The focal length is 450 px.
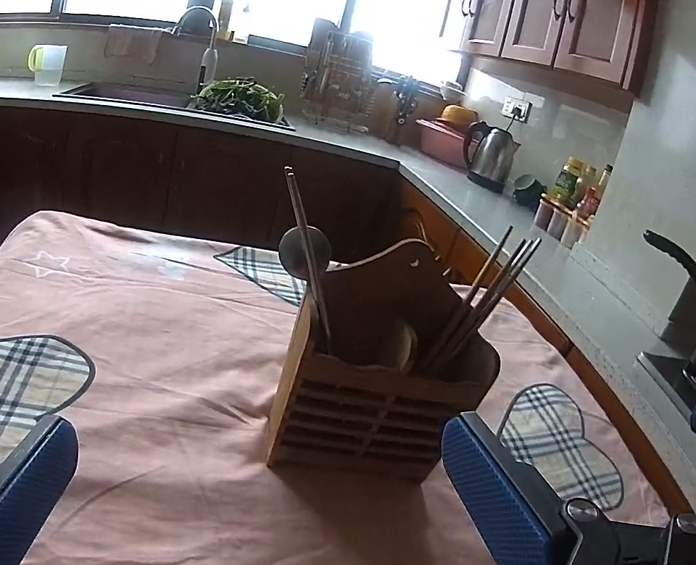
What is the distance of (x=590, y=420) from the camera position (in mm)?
524

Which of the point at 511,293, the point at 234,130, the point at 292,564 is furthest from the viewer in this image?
the point at 234,130

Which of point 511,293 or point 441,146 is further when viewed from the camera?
point 441,146

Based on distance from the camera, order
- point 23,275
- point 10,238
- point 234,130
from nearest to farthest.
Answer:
point 23,275
point 10,238
point 234,130

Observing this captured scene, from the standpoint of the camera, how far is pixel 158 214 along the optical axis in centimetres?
135.3

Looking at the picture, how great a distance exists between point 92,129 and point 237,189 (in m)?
0.505

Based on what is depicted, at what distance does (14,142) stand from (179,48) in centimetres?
78.4

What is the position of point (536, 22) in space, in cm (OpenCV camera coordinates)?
(66.1, -82.8, 119.1)

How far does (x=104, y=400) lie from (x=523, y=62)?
151.1 cm

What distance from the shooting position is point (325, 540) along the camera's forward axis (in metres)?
0.287

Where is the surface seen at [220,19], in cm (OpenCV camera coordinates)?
(-47.4, -108.9, 156.0)

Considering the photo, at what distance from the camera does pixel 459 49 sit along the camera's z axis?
5.394 feet

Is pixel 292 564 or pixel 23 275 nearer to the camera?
pixel 292 564

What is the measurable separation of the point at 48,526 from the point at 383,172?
1.382 meters

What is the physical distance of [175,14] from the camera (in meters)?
1.654

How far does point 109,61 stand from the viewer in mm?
1493

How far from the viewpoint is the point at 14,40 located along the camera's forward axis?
4.334ft

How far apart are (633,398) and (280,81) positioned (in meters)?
1.692

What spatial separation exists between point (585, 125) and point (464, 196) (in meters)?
0.583

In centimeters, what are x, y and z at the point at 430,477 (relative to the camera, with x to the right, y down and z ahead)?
(8.1, 17.4, 37.6)

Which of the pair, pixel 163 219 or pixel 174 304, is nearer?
pixel 174 304

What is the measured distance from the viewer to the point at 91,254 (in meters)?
0.504

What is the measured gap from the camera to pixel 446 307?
354 millimetres
